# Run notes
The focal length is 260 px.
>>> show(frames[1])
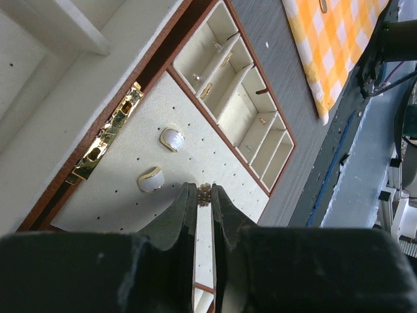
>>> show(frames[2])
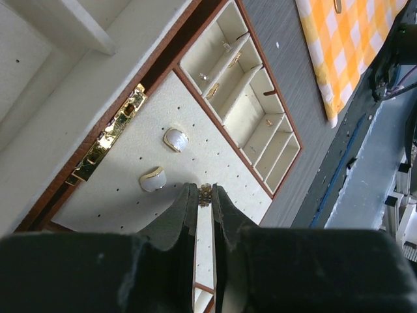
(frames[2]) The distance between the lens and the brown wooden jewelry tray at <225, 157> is 17.0 centimetres.
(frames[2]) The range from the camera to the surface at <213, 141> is 15.9 centimetres.
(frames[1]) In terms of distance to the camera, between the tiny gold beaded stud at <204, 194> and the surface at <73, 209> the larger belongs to the tiny gold beaded stud at <204, 194>.
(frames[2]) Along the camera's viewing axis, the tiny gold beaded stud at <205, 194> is 15.1 centimetres out.
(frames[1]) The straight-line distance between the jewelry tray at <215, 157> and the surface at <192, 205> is 6.6 centimetres.
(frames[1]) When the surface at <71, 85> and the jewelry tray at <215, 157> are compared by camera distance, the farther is the jewelry tray at <215, 157>.
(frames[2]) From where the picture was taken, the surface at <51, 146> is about 7.2 centimetres away.
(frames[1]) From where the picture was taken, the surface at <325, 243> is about 3.3 centimetres away.
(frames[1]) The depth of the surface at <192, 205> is 10.6 centimetres.
